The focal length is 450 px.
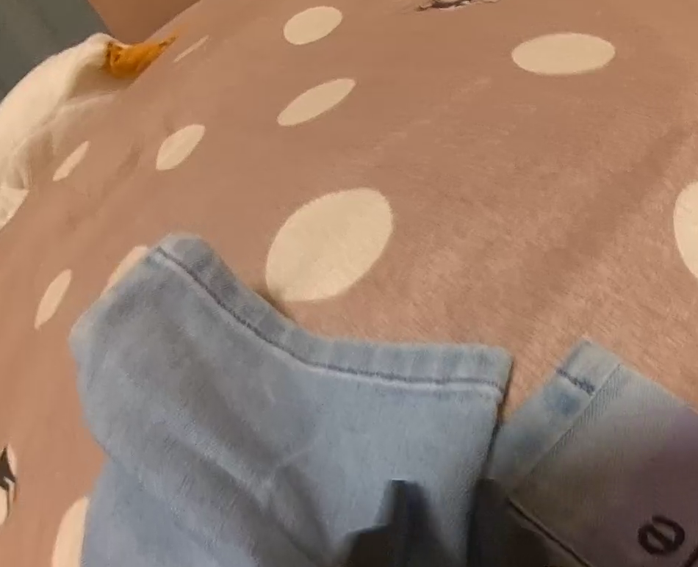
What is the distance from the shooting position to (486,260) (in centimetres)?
16.0

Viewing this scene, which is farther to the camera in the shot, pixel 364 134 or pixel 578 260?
pixel 364 134

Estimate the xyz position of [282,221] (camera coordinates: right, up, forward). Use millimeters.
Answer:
(-36, 34, 245)

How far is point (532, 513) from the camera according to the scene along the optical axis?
97mm

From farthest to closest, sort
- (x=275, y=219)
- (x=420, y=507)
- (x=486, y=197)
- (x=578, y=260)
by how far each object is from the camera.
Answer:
1. (x=275, y=219)
2. (x=486, y=197)
3. (x=578, y=260)
4. (x=420, y=507)

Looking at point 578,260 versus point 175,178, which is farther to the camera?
point 175,178

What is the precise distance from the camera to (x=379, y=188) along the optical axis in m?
0.221

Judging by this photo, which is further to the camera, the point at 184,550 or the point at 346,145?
the point at 346,145

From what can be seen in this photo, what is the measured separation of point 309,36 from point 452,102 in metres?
0.294

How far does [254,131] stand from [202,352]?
0.257 metres

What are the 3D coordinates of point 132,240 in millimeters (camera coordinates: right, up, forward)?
(-185, 44, 358)

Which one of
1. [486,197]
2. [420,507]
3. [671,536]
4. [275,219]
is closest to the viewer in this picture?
[671,536]

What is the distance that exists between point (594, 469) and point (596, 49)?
10.29 inches

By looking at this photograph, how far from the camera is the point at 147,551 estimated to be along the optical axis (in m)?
0.153

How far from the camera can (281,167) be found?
29.2cm

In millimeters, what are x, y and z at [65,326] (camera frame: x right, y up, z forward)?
(-250, -22, 342)

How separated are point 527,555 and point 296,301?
0.464 feet

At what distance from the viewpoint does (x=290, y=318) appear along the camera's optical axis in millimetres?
189

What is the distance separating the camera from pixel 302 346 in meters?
0.169

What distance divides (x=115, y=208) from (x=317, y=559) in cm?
43.5

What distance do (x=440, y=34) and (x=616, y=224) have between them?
278 mm

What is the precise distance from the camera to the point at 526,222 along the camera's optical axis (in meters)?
0.163

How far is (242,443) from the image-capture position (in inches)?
5.68
